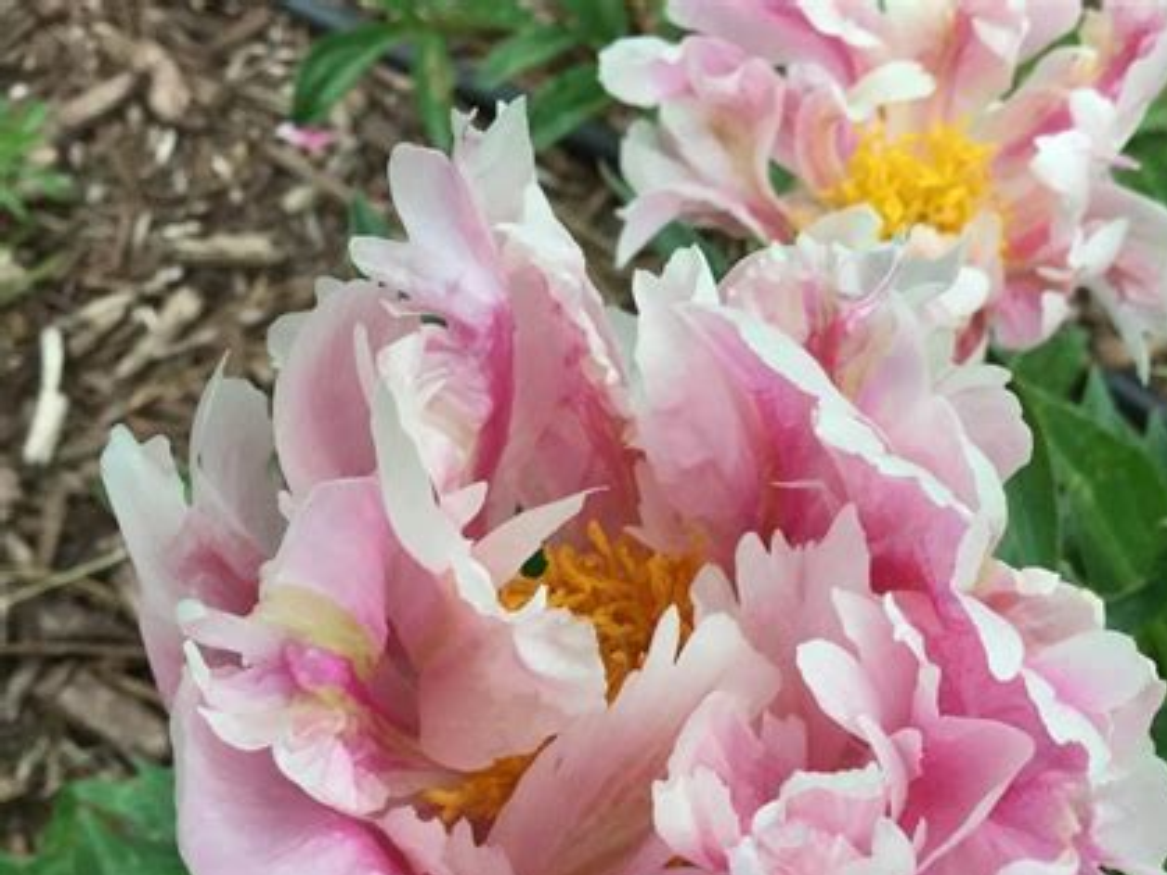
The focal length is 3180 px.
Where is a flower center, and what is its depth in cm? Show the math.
Position in the image: (616, 622)
Endpoints: (449, 823), (647, 547)
Span in pixels = √((647 − 449)² + (823 − 547)²) = 340 px
True span ≈ 4.0 cm
Distance from the camera = focal length × true span ÷ span in pixels = 3180 × 4.0 ÷ 340 = 37.4 cm
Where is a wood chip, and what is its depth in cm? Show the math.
Position in the image: (48, 402)
Endpoints: (40, 463), (57, 327)
Span in pixels = √((57 − 40)² + (463 − 327)²) = 137 px
True span ≈ 3.4 cm
Distance from the camera = focal length × true span ÷ span in pixels = 3180 × 3.4 ÷ 137 = 78.9 cm
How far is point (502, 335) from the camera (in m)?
0.364
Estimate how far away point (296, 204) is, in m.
0.828
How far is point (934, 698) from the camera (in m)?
0.348
